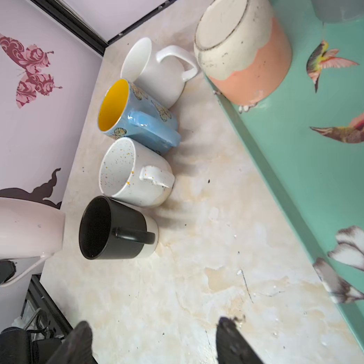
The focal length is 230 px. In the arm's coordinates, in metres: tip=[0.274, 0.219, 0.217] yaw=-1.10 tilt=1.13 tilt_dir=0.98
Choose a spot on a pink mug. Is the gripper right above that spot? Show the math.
Pink mug: at (19, 227)
Going straight down, the gripper lands at: (301, 321)
Error right in the picture ≈ -0.248 m
Error up in the picture ≈ 0.104 m
Picture right, in the arm's axes = (cos(yaw), sin(yaw)) = (cos(-1.10), sin(-1.10)) = (0.454, -0.891)
Picture up, in the arm's axes = (-sin(yaw), cos(yaw)) = (0.891, 0.454)
Move = error right × picture right + error up × picture up = -0.248 × (0.454, -0.891) + 0.104 × (0.891, 0.454) = (-0.020, 0.268) m
Target = tip + move = (0.274, 0.219) + (-0.020, 0.268) = (0.254, 0.487) m
Distance to move = √((-0.020)² + 0.268²) = 0.269 m
Lined up (within 0.02 m)? 0.269 ≥ 0.02, so no
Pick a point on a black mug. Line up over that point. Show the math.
Black mug: at (113, 231)
Going straight down, the gripper lands at: (301, 321)
Error right in the picture ≈ -0.171 m
Error up in the picture ≈ 0.102 m
Picture right, in the arm's axes = (cos(yaw), sin(yaw)) = (cos(-1.10), sin(-1.10)) = (0.454, -0.891)
Picture up, in the arm's axes = (-sin(yaw), cos(yaw)) = (0.891, 0.454)
Move = error right × picture right + error up × picture up = -0.171 × (0.454, -0.891) + 0.102 × (0.891, 0.454) = (0.013, 0.199) m
Target = tip + move = (0.274, 0.219) + (0.013, 0.199) = (0.287, 0.418) m
Distance to move = √(0.013² + 0.199²) = 0.199 m
Already lined up (within 0.02 m)? 0.199 ≥ 0.02, so no
